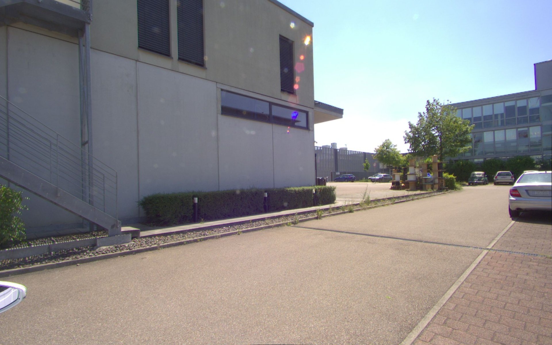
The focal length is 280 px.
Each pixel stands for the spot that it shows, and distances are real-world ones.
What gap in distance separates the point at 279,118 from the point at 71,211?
36.4 ft

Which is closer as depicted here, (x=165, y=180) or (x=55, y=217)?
(x=55, y=217)

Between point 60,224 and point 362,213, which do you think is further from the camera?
point 362,213

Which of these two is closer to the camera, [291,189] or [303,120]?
[291,189]

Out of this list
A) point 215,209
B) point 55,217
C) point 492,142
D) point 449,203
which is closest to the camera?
point 55,217

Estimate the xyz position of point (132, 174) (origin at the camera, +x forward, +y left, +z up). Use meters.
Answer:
(8.53, 4.35, 0.10)

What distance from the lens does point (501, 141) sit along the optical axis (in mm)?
38462

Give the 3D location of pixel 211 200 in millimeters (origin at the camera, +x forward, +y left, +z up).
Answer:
(8992, 2056, -703)

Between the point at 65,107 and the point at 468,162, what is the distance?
142 feet

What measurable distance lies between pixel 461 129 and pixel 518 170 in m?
8.56

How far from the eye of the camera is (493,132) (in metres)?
39.0

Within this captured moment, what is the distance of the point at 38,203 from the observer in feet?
22.9

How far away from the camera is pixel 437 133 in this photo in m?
37.2

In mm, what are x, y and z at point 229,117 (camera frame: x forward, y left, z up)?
(11064, 1819, 2282)

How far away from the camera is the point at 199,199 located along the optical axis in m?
8.85

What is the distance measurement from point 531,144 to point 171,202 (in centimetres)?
4596

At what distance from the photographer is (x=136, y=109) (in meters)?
8.65

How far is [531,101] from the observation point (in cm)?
3652

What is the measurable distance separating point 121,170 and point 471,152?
1807 inches

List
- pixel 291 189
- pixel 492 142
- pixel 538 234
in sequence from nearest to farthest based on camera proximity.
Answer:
pixel 538 234, pixel 291 189, pixel 492 142

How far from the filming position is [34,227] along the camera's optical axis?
6874 mm

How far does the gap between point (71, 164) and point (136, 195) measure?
2.19 m

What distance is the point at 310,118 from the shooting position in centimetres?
1469
